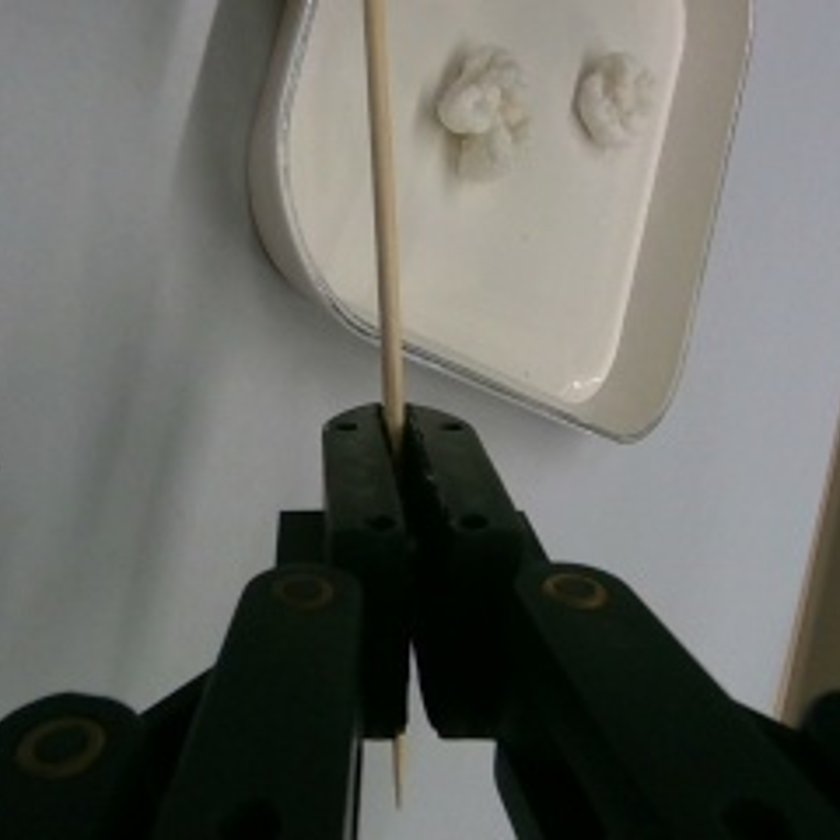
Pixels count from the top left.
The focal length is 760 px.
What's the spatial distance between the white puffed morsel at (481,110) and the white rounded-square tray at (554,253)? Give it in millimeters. Just about 54 millimeters.
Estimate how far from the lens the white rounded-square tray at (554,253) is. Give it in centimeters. That's 19.4 centimeters.
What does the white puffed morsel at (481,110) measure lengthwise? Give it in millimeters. It's about 26 millimeters long.
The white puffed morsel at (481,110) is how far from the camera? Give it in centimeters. Maybe 15.2 centimeters.
